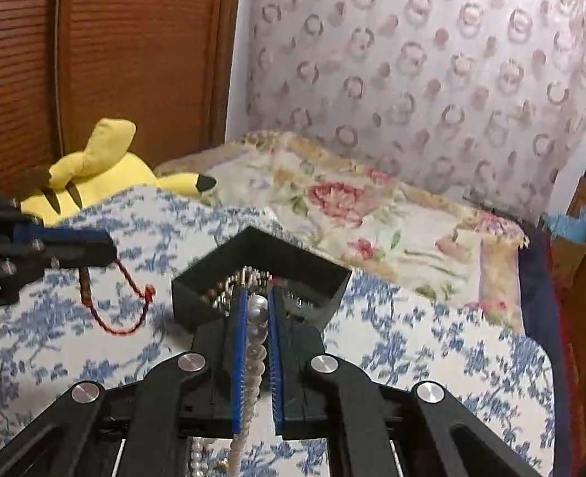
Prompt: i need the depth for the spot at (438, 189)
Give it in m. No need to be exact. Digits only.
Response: 2.1

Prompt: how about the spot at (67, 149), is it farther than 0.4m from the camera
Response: Yes.

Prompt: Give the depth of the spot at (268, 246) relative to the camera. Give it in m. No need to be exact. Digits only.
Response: 0.4

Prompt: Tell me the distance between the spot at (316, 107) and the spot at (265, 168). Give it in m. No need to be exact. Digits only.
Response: 1.1

